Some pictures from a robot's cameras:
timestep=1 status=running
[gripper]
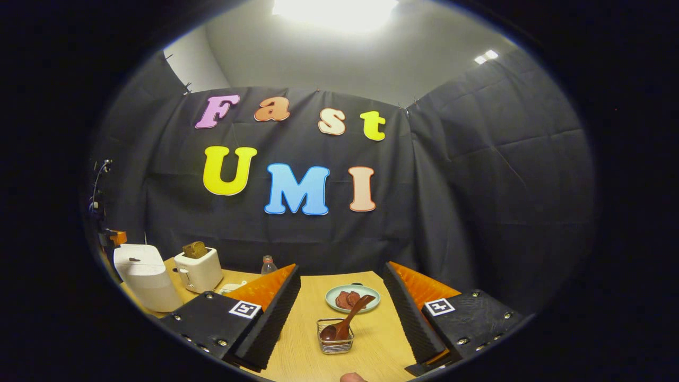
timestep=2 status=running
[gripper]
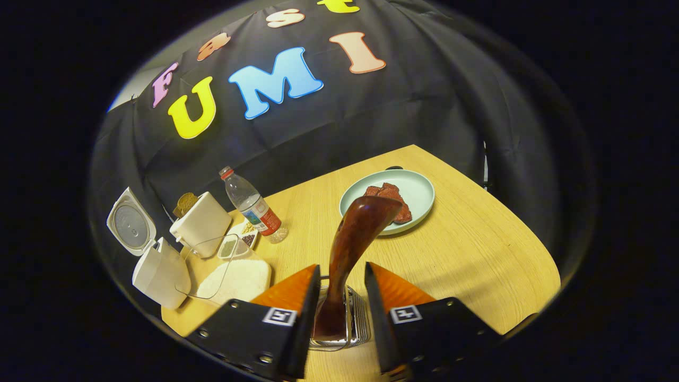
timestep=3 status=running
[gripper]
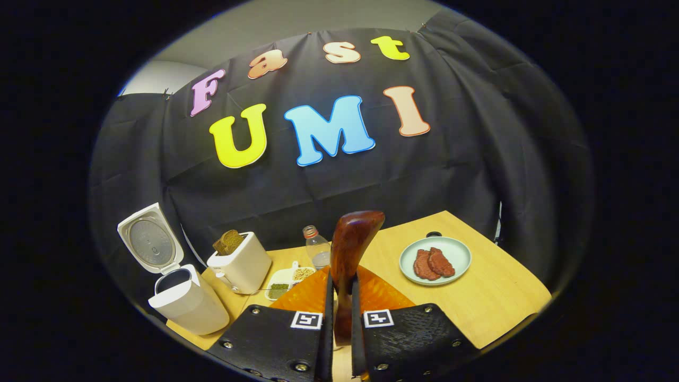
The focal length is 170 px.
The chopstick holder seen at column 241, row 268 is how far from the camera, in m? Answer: 0.409 m
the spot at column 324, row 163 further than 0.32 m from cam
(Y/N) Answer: Y
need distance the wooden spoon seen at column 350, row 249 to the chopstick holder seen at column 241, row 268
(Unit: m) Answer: 0.494 m
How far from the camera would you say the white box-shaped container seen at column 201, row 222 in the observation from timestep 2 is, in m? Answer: 0.415 m
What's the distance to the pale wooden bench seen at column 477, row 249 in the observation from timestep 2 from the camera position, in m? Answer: 0.179 m
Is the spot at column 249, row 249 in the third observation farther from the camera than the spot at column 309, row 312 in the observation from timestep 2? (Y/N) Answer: Y
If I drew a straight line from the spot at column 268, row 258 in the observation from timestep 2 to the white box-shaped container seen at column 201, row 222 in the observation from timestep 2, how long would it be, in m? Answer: 0.312 m
